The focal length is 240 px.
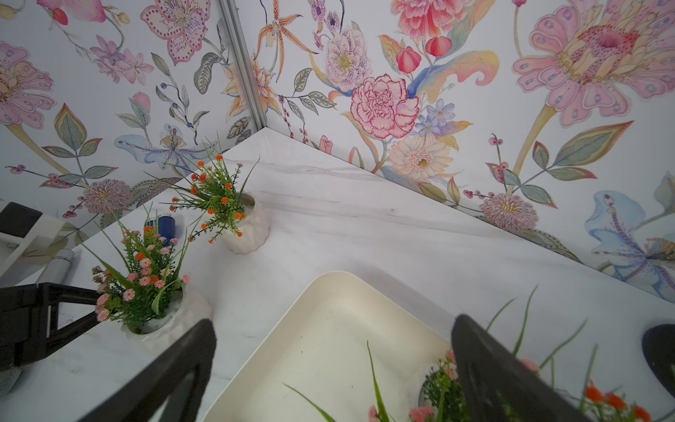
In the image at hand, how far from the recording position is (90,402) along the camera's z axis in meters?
0.324

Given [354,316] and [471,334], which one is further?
[354,316]

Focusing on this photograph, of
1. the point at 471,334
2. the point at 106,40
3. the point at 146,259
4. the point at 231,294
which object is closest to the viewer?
the point at 471,334

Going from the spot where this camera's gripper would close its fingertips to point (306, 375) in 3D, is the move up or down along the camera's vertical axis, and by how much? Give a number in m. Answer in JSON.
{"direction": "down", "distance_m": 0.173}

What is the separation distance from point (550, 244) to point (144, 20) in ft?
2.952

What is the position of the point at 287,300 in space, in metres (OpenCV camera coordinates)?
(-0.072, 0.155, 0.400)

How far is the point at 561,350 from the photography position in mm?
326

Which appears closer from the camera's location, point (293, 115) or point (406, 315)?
point (406, 315)

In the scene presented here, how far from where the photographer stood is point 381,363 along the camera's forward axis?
0.329 m

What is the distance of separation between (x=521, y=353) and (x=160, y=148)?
81.8cm

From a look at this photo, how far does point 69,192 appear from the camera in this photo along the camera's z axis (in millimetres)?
500

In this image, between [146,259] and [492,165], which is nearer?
[146,259]

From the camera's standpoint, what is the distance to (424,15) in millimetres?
365

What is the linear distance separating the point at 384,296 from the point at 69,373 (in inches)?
18.66

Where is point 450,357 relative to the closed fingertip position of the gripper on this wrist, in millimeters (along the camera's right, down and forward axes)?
(105, 76, 112)

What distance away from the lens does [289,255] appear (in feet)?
1.503

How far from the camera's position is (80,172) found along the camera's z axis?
502 millimetres

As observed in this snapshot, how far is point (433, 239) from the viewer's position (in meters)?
0.459

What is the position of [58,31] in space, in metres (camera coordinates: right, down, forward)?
(-0.473, -0.277, 0.409)

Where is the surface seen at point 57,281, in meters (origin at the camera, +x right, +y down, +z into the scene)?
(-0.508, 0.138, 0.440)

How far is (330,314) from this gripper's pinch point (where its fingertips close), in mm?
305

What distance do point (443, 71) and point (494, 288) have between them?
34.4 cm

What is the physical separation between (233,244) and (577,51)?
1.859 feet

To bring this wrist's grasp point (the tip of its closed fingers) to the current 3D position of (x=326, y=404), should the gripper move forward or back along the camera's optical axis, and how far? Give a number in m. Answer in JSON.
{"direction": "forward", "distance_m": 0.209}

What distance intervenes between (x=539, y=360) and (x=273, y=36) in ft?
2.484

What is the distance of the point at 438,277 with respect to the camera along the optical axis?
40.7cm

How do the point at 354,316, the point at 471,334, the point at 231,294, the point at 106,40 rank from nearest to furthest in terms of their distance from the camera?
the point at 471,334, the point at 354,316, the point at 231,294, the point at 106,40
